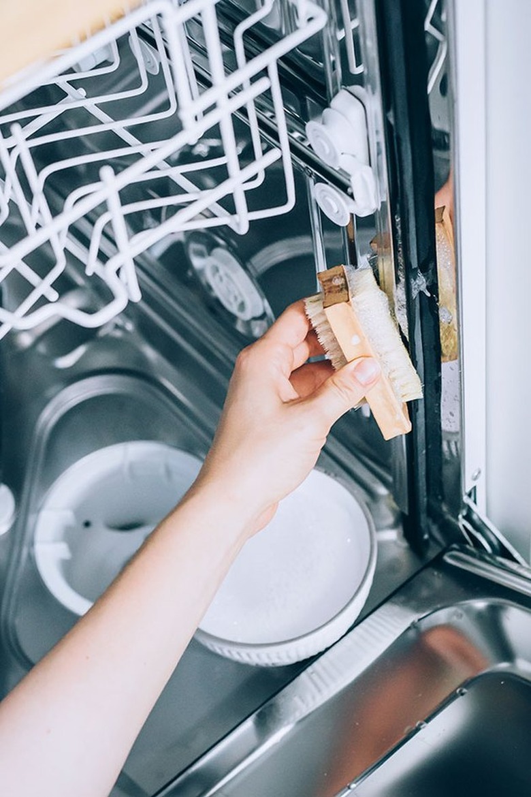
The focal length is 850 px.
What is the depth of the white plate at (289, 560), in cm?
86.8
